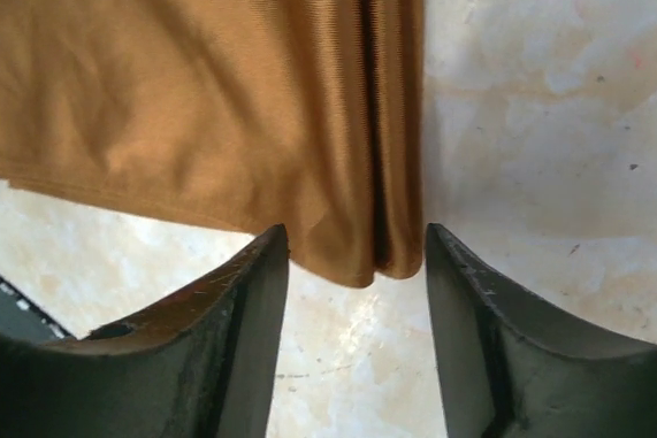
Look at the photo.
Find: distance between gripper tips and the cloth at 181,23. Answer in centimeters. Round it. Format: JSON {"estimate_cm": 10}
